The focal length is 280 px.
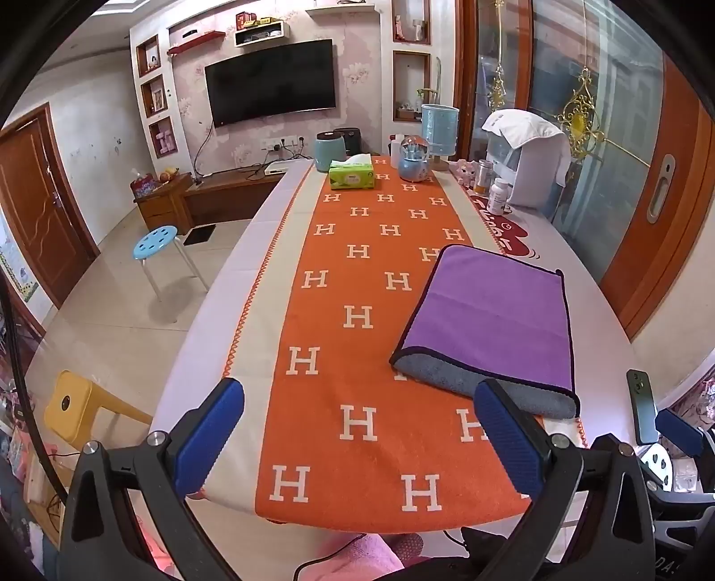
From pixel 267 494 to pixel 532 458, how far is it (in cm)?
30.2

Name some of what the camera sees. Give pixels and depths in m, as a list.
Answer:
- purple towel (496, 313): 0.426 m
- orange H-patterned runner (358, 322): 0.431 m
- snow globe (414, 161): 0.778 m
- green tissue box (352, 177): 0.754 m
- teal canister (330, 152): 0.843 m
- white appliance (532, 161): 0.598 m

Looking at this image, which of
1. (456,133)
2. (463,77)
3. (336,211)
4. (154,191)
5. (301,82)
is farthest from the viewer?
(154,191)

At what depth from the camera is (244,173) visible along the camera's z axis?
210.2cm

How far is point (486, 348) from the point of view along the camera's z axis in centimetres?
38.0

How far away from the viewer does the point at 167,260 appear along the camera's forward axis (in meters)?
1.900

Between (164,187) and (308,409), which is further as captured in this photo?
(164,187)

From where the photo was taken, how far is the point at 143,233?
229.2cm

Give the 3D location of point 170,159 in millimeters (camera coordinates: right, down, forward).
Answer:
(-1821, -1405, 1972)

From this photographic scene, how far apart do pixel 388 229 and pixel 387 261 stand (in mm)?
123

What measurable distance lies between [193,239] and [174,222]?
0.317 m

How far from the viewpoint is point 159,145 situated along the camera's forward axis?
6.098ft

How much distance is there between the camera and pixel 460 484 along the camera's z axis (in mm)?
253

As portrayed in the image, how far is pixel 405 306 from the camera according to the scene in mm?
451

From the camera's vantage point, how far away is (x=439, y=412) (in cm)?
32.2

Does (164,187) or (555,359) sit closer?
(555,359)

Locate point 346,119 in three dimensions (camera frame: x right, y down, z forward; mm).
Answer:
(-74, -1535, 1928)

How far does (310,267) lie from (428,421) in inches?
13.94
